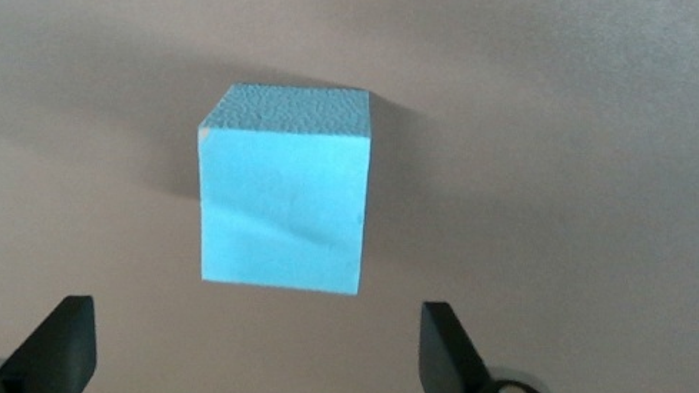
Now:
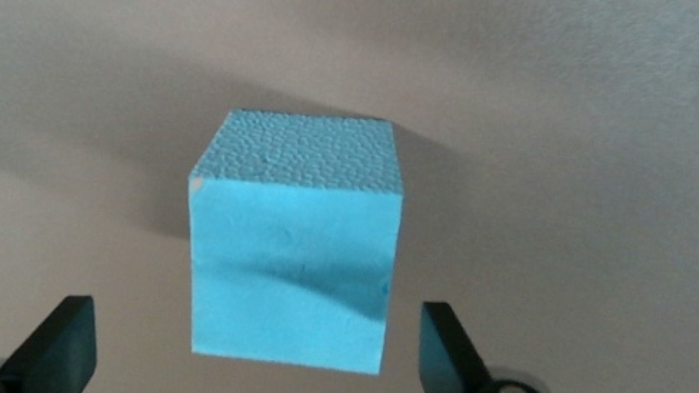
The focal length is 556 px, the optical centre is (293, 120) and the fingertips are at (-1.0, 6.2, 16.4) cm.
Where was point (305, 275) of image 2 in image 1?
[293, 210]
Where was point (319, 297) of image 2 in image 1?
[305, 229]
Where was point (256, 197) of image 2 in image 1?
[252, 143]
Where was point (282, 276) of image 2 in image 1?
[274, 211]
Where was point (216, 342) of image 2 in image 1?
[222, 269]
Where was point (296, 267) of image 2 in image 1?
[286, 203]
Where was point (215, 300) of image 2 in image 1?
[220, 233]
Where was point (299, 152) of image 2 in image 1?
[289, 111]
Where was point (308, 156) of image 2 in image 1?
[295, 114]
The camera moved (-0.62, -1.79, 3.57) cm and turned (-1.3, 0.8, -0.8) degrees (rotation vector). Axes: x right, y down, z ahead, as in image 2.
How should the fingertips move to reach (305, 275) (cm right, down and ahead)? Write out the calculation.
In image 1: (293, 210)
Lens distortion: small
Corrected for the turn = (293, 210) rotated by (1.3, -0.8, 0.8) degrees = (284, 197)
Shift in y = 197 - 275 = -78 px
Pixels from centre = 197 - 120 = 77 px
Depth = (focal length * move down - pixels from centre * move ahead) / shift = (556 * (-1.79) - 77 * 3.57) / (-78) = (-995.24 - 274.89) / (-78) = -1270.13 / (-78) = 16.3 cm
Right of the camera = (x - centre x) * depth / focal length = (305 - 293) * 16.3 / 556 = 0.4 cm
Down from the camera = (y - centre y) * depth / focal length = (275 - 120) * 16.3 / 556 = 4.5 cm
Offset = (right, down, depth) - fingertips = (0.4, 4.5, 16.3) - (-1.0, 6.2, 16.4) = (1.4, -1.7, -0.1) cm
Between the fingers? maybe
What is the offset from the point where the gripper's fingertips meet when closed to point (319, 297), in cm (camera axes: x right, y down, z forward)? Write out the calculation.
In image 1: (305, 229)
Lens distortion: small
Corrected for the turn = (305, 229) rotated by (1.3, -0.8, 0.8) degrees = (296, 216)
Shift in y = 216 - 297 = -81 px
Pixels from centre = 216 - 120 = 96 px
Depth = (focal length * move down - pixels from centre * move ahead) / shift = (556 * (-1.79) - 96 * 3.57) / (-81) = (-995.24 - 342.72) / (-81) = -1337.96 / (-81) = 16.5 cm
Right of the camera = (x - centre x) * depth / focal length = (319 - 293) * 16.5 / 556 = 0.8 cm
Down from the camera = (y - centre y) * depth / focal length = (297 - 120) * 16.5 / 556 = 5.3 cm
Offset = (right, down, depth) - fingertips = (0.8, 5.3, 16.5) - (-1.0, 6.2, 16.4) = (1.8, -0.9, 0.1) cm
Between the fingers? yes
